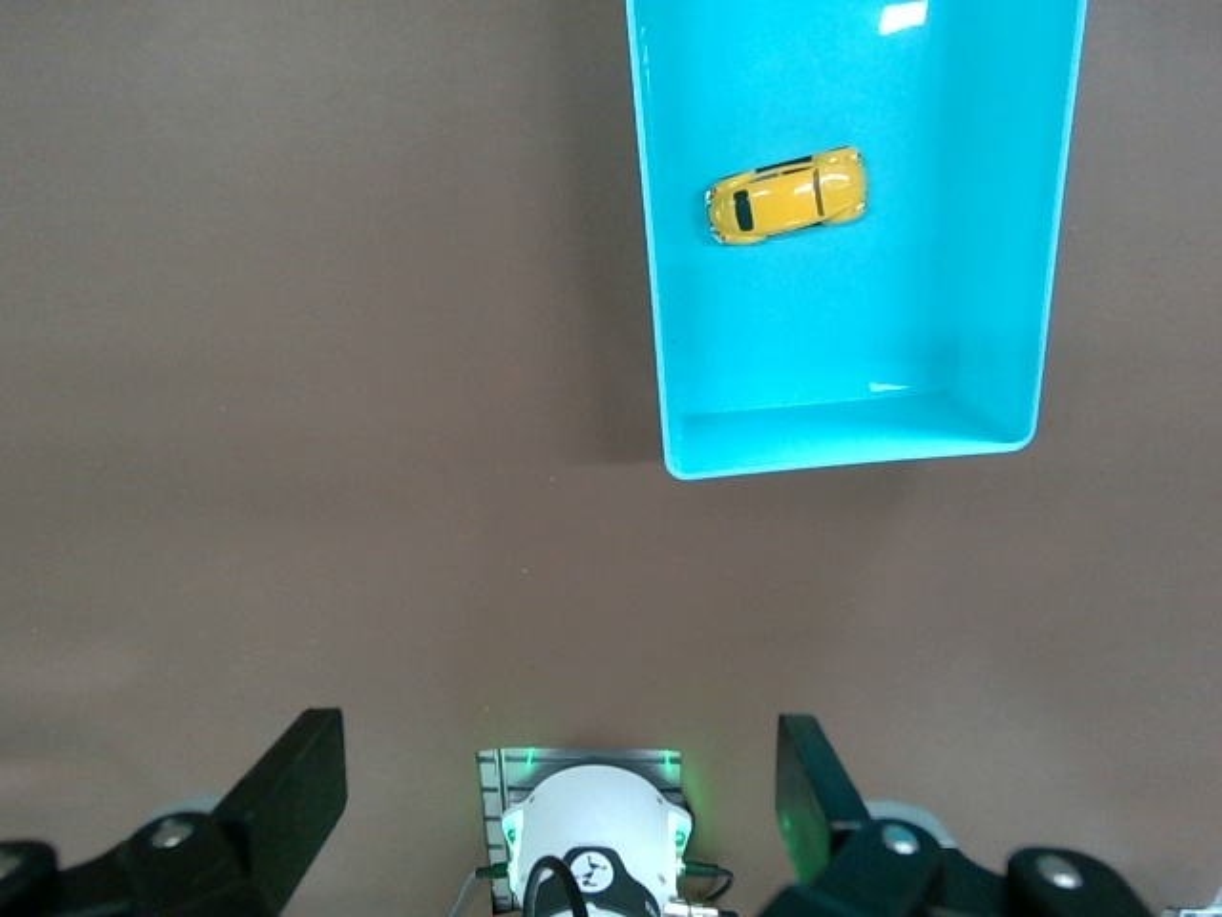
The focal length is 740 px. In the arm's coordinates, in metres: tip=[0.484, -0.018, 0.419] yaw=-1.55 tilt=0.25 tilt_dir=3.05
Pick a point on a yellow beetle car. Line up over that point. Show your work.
Yellow beetle car: at (816, 190)
Going straight down, the gripper lands at: (609, 343)
Gap right in the picture ≈ 0.138 m
Gap up in the picture ≈ 0.109 m
Picture right, in the arm's axes = (cos(yaw), sin(yaw)) = (cos(-1.55), sin(-1.55)) = (0.021, -1.000)
Picture up, in the arm's axes = (-sin(yaw), cos(yaw)) = (1.000, 0.021)
Move = gap right × picture right + gap up × picture up = 0.138 × (0.021, -1.000) + 0.109 × (1.000, 0.021) = (0.112, -0.136) m
Target = tip + move = (0.484, -0.018) + (0.112, -0.136) = (0.596, -0.154) m
Distance to move = √(0.112² + (-0.136)²) = 0.176 m
Already lined up (within 0.02 m)? 0.176 ≥ 0.02, so no
